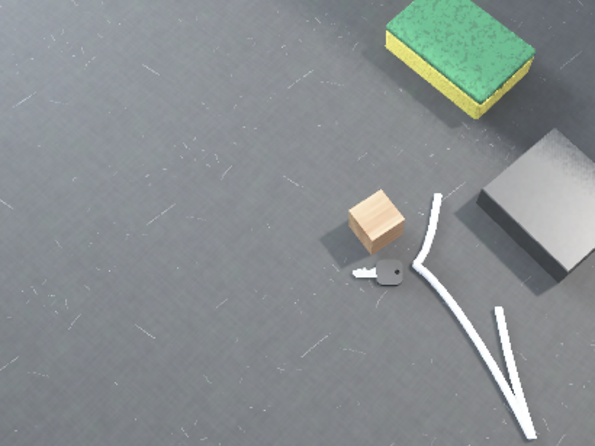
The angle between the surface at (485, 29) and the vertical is 90°.
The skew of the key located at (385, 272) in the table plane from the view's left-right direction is 2°.
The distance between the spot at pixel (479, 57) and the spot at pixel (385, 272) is 19.8 centimetres.
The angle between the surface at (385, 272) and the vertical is 90°.
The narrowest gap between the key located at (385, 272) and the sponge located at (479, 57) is 14.4 centimetres.
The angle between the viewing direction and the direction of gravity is 24°.
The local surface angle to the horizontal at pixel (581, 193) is 0°.
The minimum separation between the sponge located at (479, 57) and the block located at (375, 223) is 11.3 centimetres.
